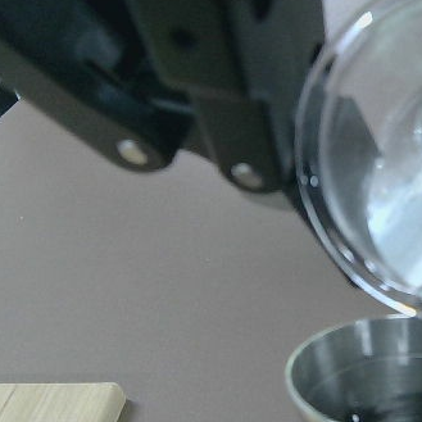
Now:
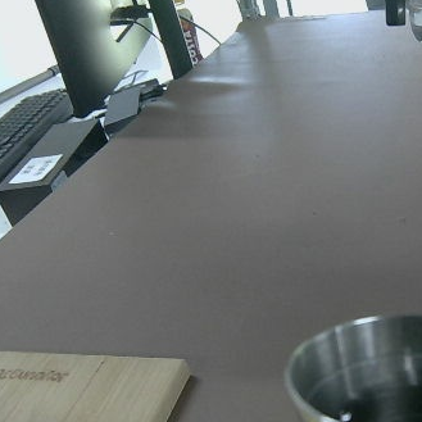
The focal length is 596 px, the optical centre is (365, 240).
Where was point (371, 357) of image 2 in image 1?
moved
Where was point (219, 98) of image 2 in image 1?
hidden
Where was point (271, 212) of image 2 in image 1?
[214, 184]
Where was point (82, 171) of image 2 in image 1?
out of view
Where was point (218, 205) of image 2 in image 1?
[151, 178]
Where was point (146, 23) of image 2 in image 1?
out of view
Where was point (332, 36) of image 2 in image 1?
out of view
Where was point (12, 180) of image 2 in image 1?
out of view
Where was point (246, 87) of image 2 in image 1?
hidden
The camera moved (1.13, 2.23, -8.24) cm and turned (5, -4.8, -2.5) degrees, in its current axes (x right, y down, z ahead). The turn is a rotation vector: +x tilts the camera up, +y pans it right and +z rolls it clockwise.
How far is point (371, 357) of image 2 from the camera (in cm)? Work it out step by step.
Match in image 1: it moved, so can't triangulate
Depth ≈ 12.1 cm
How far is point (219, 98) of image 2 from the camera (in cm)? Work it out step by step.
Match in image 1: hidden, so can't triangulate
Depth ≈ 92.7 cm
